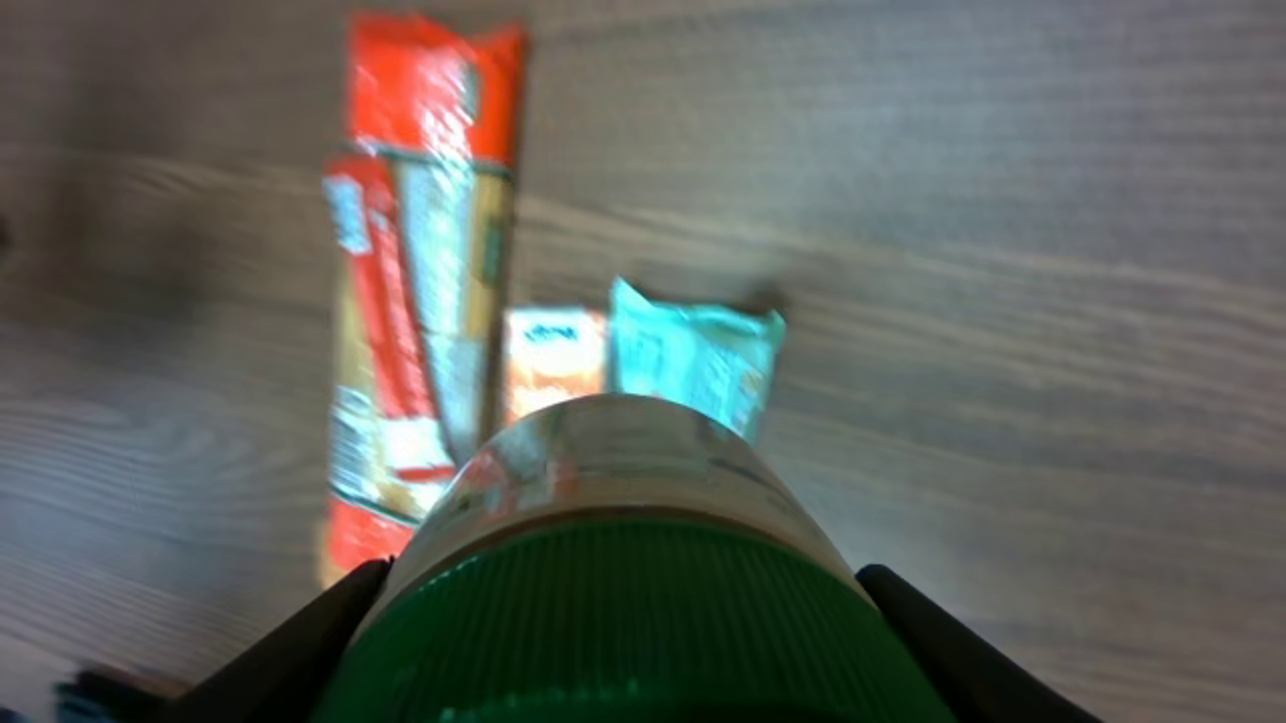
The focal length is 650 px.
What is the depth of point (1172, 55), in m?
0.248
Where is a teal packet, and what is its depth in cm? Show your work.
Pixel: (694, 352)
Edges: (611, 335), (770, 379)
Size in pixels = sqrt((770 - 611)^2 + (379 - 335)^2) = 165 px
Actual size ≈ 7.4 cm
Distance from the camera = focal length * actual size / size in pixels = 650 * 7.4 / 165 = 29.2 cm
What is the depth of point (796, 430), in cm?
30.8
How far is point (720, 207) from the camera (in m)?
0.301
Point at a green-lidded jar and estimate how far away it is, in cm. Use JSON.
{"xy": [623, 589], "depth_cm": 6.2}
